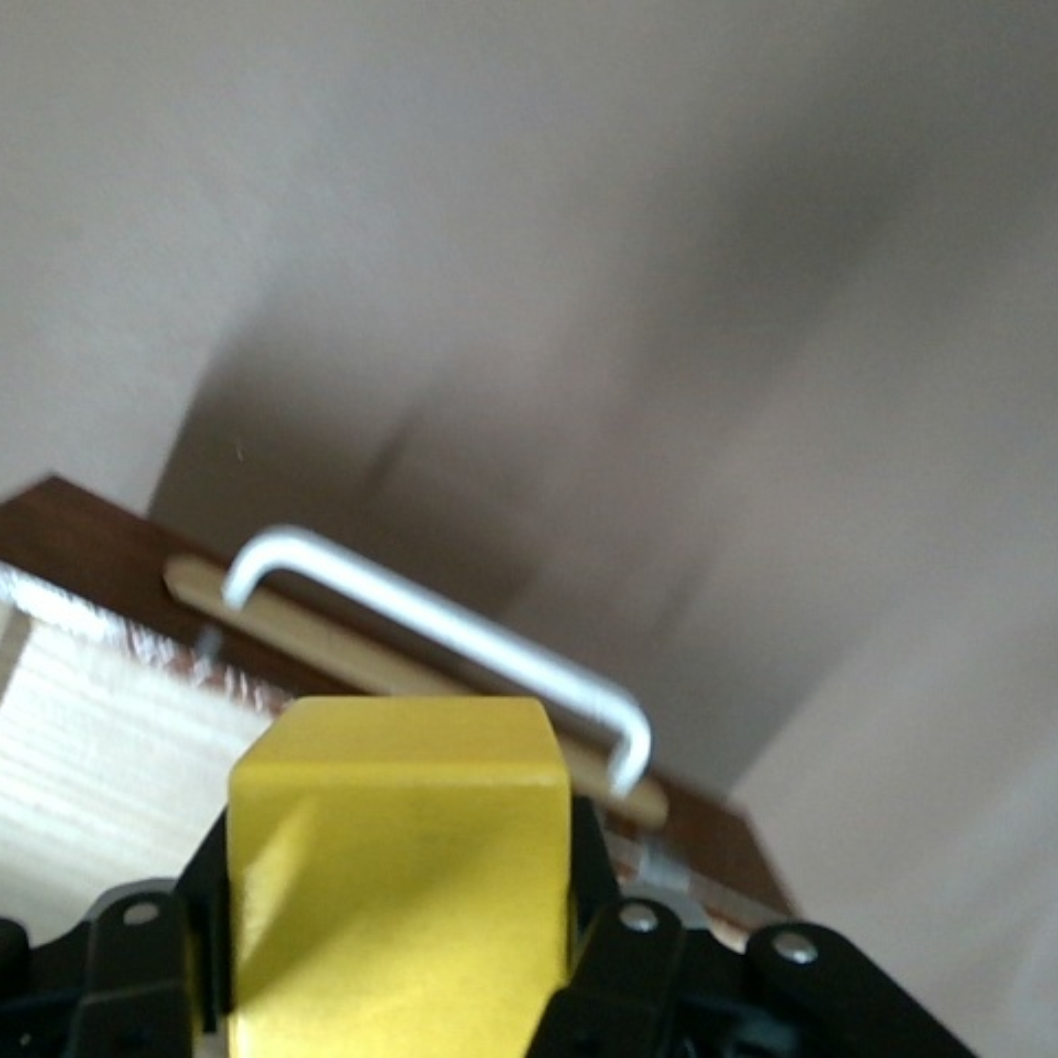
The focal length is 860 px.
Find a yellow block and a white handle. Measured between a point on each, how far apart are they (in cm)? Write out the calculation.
Yellow block: at (402, 825), depth: about 13.1 cm
White handle: at (294, 549), depth: about 28.3 cm
Difference in the image plane: about 6.2 cm
Depth difference = 28.3 - 13.1 = 15.2 cm
Total distance = sqrt(difference in the image plane^2 + depth difference^2) = sqrt(6.2^2 + 15.2^2) = 16.4 cm
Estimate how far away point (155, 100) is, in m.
0.36
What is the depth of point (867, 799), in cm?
48.6
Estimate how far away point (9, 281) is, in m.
0.39
